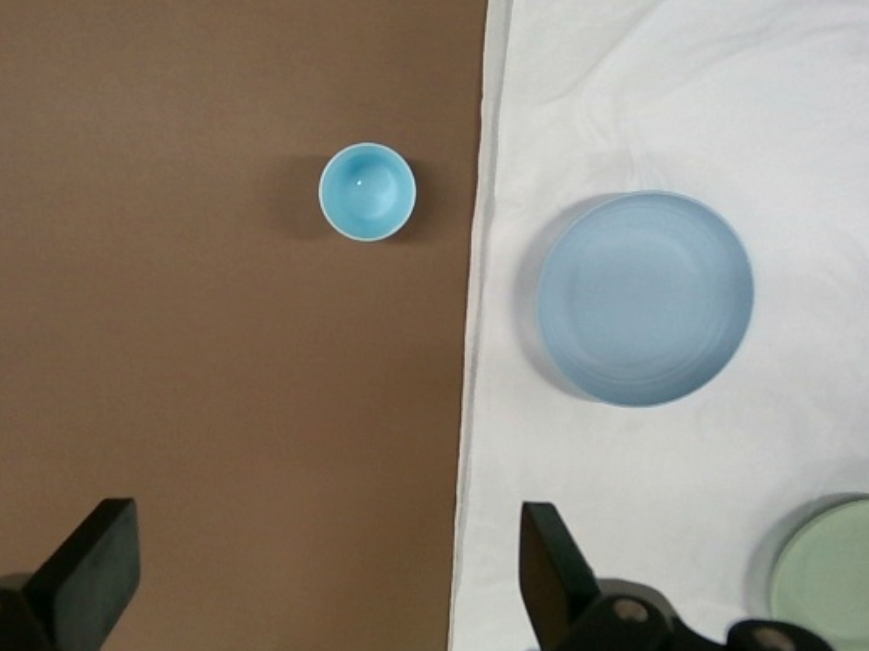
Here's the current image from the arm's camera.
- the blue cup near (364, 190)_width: 8.4cm.
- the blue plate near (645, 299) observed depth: 59.5cm.
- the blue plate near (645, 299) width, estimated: 21.4cm.
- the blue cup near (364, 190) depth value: 58.4cm.
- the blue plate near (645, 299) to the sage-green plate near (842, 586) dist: 36.7cm.
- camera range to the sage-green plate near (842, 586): 64.7cm.
